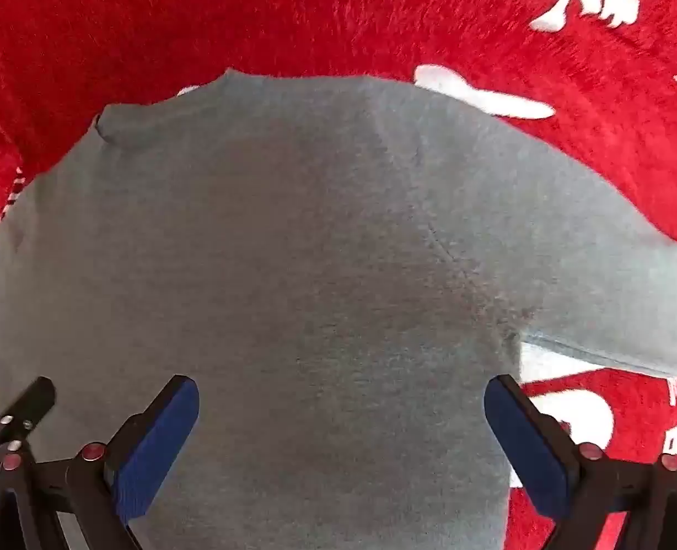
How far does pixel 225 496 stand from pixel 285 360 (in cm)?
9.2

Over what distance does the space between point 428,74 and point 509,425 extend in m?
0.253

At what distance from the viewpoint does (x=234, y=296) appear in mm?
187

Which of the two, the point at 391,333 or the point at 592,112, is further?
the point at 592,112

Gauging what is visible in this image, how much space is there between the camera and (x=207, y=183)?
0.206m

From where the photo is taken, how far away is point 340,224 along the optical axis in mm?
192

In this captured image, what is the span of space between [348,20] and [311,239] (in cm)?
17.1

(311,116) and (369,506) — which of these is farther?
(311,116)

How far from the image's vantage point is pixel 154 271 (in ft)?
0.639

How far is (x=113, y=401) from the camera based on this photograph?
0.575 feet

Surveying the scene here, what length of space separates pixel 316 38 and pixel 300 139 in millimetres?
93

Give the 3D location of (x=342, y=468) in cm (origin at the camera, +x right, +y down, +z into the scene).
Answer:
(0.2, 10.2, 15.9)

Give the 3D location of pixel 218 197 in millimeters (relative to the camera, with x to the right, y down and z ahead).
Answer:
(-77, -50, 203)

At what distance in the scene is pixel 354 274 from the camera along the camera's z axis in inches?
7.25

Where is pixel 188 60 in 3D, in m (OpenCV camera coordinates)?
(-0.119, -0.170, 0.211)

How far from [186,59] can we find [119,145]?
0.087 meters

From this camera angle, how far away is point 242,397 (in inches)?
6.76

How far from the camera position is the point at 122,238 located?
0.203m

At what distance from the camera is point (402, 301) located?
6.99 inches

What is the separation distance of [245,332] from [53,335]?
0.170 meters

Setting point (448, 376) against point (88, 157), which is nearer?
point (448, 376)
